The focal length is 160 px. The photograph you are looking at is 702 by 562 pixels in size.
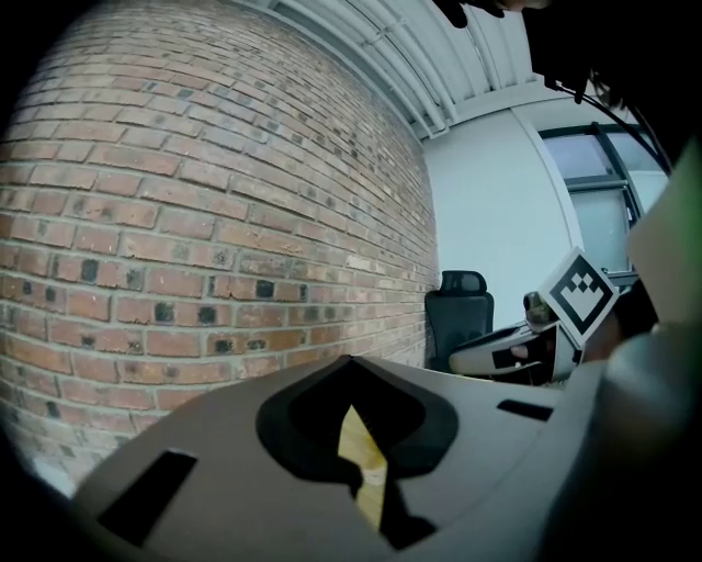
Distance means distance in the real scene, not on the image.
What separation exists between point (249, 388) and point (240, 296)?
0.306m

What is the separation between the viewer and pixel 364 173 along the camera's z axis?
0.641 metres

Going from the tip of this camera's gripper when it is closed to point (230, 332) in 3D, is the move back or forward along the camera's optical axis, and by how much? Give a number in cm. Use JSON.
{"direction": "forward", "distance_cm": 18.2}

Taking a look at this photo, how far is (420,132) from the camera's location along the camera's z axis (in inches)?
53.63

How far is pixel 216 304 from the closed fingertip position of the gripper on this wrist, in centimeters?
31.9

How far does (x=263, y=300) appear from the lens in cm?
34.8

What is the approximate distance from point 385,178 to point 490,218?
3.093 feet

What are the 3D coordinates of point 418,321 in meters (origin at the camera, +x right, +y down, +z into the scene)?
(0.417, 0.260, 0.932)

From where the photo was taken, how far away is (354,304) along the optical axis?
1.816 ft

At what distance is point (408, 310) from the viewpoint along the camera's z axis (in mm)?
838

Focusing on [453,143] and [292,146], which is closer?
[292,146]

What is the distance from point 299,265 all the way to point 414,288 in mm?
697

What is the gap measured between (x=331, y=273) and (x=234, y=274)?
264mm

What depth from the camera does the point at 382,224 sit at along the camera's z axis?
70.6 cm

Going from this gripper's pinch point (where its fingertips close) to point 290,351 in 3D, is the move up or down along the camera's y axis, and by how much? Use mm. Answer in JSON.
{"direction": "down", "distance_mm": 132}

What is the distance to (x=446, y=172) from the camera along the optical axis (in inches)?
50.12

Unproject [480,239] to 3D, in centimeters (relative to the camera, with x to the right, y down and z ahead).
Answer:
(101.9, -29.3, 106.4)

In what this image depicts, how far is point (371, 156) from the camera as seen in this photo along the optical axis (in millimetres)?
692

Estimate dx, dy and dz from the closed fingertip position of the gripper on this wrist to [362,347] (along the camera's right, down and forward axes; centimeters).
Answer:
(4.1, 19.9, 45.9)

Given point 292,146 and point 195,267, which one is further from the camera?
point 292,146

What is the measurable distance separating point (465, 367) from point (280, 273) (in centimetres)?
38.9

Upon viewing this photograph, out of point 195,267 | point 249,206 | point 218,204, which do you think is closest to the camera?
point 195,267

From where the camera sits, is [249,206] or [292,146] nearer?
[249,206]

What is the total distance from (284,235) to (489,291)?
1348 millimetres

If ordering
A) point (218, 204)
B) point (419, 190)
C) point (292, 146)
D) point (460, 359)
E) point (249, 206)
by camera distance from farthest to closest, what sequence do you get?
1. point (419, 190)
2. point (292, 146)
3. point (249, 206)
4. point (218, 204)
5. point (460, 359)

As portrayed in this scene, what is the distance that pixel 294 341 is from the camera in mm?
392

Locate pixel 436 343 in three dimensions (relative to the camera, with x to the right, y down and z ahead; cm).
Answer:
(53.3, 40.0, 90.6)
